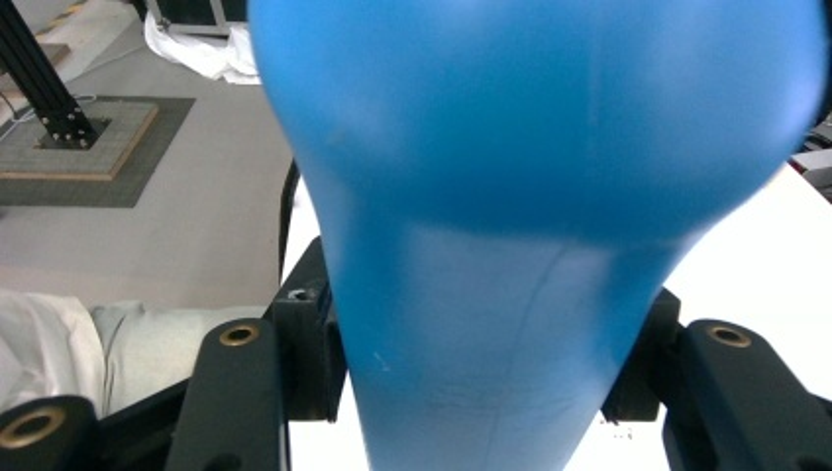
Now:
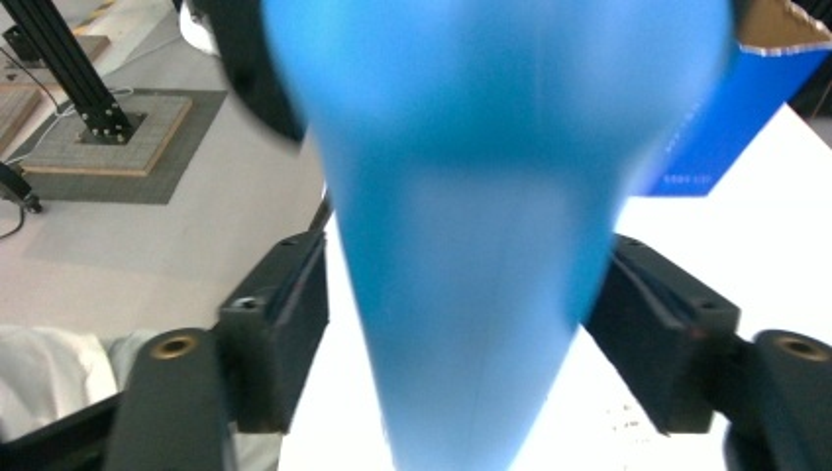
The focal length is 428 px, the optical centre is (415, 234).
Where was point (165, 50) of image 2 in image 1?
[129, 58]
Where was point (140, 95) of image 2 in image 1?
[103, 101]
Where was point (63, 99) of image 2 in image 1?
[21, 105]
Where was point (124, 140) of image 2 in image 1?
[87, 145]
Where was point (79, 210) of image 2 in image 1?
[39, 215]
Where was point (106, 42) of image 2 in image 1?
[66, 50]
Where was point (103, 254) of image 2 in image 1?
[66, 257]
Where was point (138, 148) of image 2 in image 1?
[102, 152]
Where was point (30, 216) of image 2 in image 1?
out of view
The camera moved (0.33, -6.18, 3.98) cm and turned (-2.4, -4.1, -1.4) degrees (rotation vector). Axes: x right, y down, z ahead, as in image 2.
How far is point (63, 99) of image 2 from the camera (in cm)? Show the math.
In image 1: (21, 105)
Lens distortion: small
Without the rotation = (21, 105) rotated by (2.4, 4.1, 1.4) degrees = (73, 85)
Disparity in y = 85 - 99 = -14 px
Pixels from centre = 85 - 234 = -149 px
Depth = (focal length * move down - pixels from centre * move ahead) / disparity = (428 * (-6.18) - (-149) * 3.98) / (-14) = (-2645.04 - (-593.02)) / (-14) = -2052.02 / (-14) = 146.6 cm
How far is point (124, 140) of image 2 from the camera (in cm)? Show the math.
In image 1: (87, 145)
Lens distortion: small
Without the rotation = (87, 145) rotated by (2.4, 4.1, 1.4) degrees = (133, 124)
Disparity in y = 124 - 140 = -16 px
Pixels from centre = 124 - 234 = -110 px
Depth = (focal length * move down - pixels from centre * move ahead) / disparity = (428 * (-6.18) - (-110) * 3.98) / (-16) = (-2645.04 - (-437.8)) / (-16) = -2207.24 / (-16) = 138.0 cm
